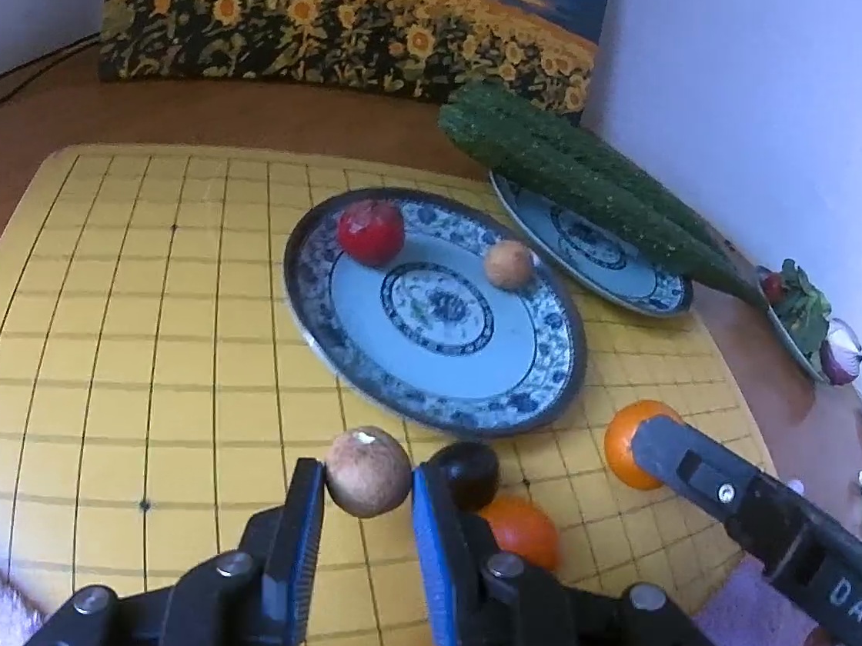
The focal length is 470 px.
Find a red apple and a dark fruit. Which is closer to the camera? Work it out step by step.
Red apple: pixel (372, 224), depth ~ 20.0 cm
Dark fruit: pixel (469, 464), depth ~ 14.6 cm
Depths: 14.6 < 20.0
Closer: dark fruit
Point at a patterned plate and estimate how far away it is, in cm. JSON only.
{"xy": [466, 357], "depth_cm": 20.2}
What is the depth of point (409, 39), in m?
0.35
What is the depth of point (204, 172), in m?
0.24
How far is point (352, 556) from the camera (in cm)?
14.3
